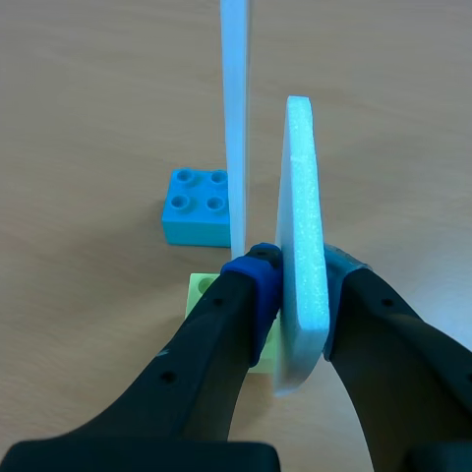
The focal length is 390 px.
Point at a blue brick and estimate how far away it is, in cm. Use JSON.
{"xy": [195, 206], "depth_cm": 17.4}
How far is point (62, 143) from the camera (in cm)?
21.9
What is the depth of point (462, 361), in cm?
6.9
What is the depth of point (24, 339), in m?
0.16
